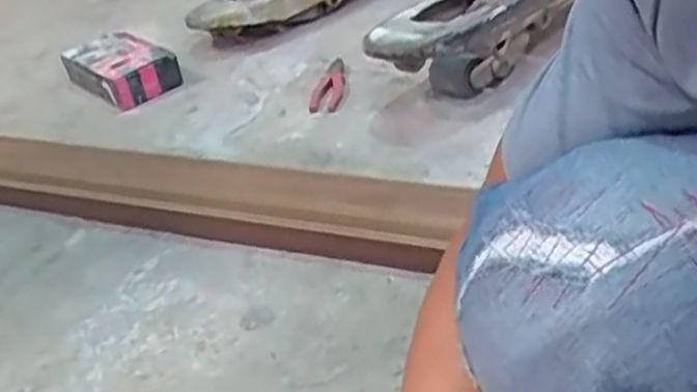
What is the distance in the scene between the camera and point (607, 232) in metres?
0.251

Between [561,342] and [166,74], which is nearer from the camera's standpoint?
[561,342]

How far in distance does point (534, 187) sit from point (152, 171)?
2.585 ft

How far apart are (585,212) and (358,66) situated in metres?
1.054

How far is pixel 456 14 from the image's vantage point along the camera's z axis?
4.016 ft

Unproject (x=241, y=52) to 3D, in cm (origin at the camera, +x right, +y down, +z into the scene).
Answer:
(-20.9, -28.0, 142.5)

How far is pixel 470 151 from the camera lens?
103.8 centimetres

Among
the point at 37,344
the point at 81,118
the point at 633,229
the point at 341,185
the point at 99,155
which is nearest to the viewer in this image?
the point at 633,229

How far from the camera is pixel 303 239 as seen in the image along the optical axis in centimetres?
89.8

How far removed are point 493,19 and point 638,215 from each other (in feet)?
2.981

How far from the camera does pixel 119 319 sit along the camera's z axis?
0.852 metres

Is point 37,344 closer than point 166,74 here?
Yes

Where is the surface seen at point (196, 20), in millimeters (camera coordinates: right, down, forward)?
(-291, -337, 1401)

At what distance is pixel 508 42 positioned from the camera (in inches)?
45.41

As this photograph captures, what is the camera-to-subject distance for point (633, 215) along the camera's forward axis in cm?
25.3

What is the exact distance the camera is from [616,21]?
0.316 m

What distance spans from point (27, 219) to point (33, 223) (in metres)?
0.020

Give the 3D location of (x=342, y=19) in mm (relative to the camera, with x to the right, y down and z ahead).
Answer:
(-11, -352, 1457)

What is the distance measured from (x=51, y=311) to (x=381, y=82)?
64.8cm

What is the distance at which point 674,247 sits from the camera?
0.245m

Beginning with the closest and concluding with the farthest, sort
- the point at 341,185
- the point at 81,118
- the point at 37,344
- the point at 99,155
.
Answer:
the point at 37,344
the point at 341,185
the point at 99,155
the point at 81,118

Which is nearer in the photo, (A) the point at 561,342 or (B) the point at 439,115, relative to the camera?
(A) the point at 561,342

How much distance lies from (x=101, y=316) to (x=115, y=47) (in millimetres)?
682
